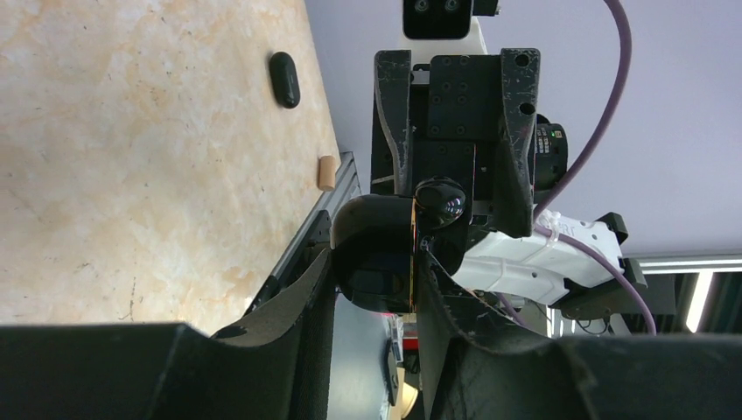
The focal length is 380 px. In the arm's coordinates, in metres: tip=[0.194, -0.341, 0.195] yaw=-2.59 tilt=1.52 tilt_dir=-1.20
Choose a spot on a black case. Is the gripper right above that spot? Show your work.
Black case: pixel (376, 254)
Going straight down, the gripper lands at: (33, 293)
Error right in the picture: about -0.022 m, after correcting for the viewing angle (in raw pixels, the point is right of the landing spot)
Error up in the picture: about -0.007 m, after correcting for the viewing angle (in raw pixels, the point is above the landing spot)
Picture right, in the arm's axes = (cos(yaw), sin(yaw)) = (cos(-2.59), sin(-2.59)) = (-0.852, -0.524)
Picture up, in the arm's axes = (-sin(yaw), cos(yaw)) = (0.524, -0.852)
Move = error right * picture right + error up * picture up = -0.022 * (-0.852, -0.524) + (-0.007) * (0.524, -0.852) = (0.015, 0.017) m
New position = tip + move = (0.194, -0.341) + (0.015, 0.017) = (0.209, -0.324) m
Distance to move = sqrt(0.015^2 + 0.017^2) = 0.023 m
Lined up (within 0.02 m)? 0.023 >= 0.02, so no
